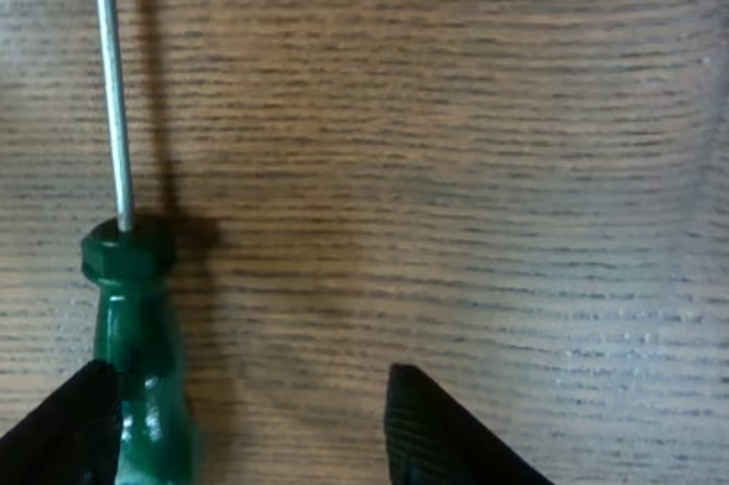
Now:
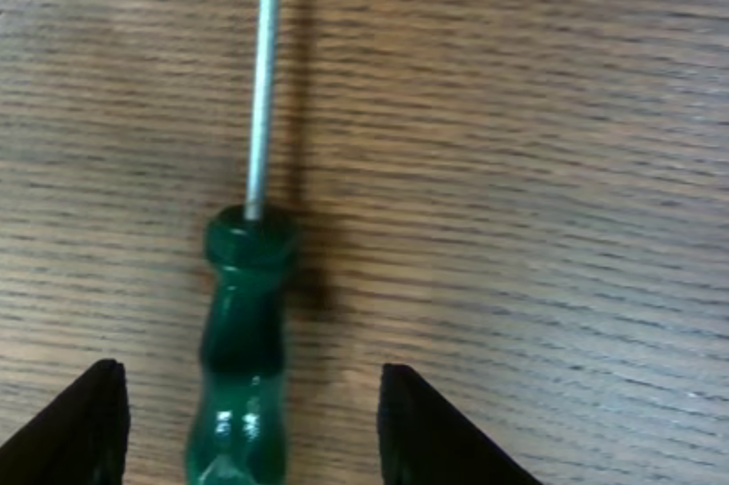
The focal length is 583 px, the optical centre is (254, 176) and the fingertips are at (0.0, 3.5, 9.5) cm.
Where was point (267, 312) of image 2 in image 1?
[154, 318]
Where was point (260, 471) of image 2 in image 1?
[167, 473]
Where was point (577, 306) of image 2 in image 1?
[452, 282]
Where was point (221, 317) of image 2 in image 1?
[110, 328]
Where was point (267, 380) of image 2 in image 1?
[163, 383]
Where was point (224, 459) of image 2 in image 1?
[127, 465]
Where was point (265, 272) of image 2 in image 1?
[146, 281]
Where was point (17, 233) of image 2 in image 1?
out of view
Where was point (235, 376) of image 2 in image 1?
[127, 383]
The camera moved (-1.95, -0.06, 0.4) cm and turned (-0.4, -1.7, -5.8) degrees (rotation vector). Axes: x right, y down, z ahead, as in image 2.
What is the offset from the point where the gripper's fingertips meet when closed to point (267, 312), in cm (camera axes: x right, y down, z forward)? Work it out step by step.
Same point in image 1: (154, 318)
Lens distortion: small
Corrected for the turn = (154, 318) rotated by (0.4, 1.7, 5.8) degrees = (158, 303)
Shift in x = 158 - 267 = -109 px
Pixels from centre = 158 - 254 = -96 px
Depth = (focal length × move right - pixels from centre × move ahead) / shift = (583 × (-1.95) - (-96) × 0.4) / (-109) = (-1136.85 - (-38.4)) / (-109) = -1098.45 / (-109) = 10.1 cm
Right of the camera = (x - centre x) × depth / focal length = (267 - 254) × 10.1 / 583 = 0.2 cm
Down from the camera = (y - centre y) × depth / focal length = (312 - 176) × 10.1 / 583 = 2.4 cm
From the fingertips = (right, down, depth) - fingertips = (0.2, 2.4, 10.1) - (0.0, 3.5, 9.5) = (0.2, -1.1, 0.6) cm
Between the fingers? maybe
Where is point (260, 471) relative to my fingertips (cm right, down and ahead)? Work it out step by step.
Same point in image 1: (167, 473)
Lens distortion: small
Corrected for the turn = (167, 473) rotated by (0.4, 1.7, 5.8) degrees = (156, 457)
Shift in x = 156 - 260 = -104 px
Pixels from centre = 156 - 254 = -98 px
Depth = (focal length × move right - pixels from centre × move ahead) / shift = (583 × (-1.95) - (-98) × 0.4) / (-104) = (-1136.85 - (-39.2)) / (-104) = -1097.65 / (-104) = 10.6 cm
Right of the camera = (x - centre x) × depth / focal length = (260 - 254) × 10.6 / 583 = 0.1 cm
Down from the camera = (y - centre y) × depth / focal length = (471 - 176) × 10.6 / 583 = 5.4 cm
From the fingertips = (right, down, depth) - fingertips = (0.1, 5.4, 10.6) - (0.0, 3.5, 9.5) = (0.1, 1.9, 1.1) cm
Between the fingers? no
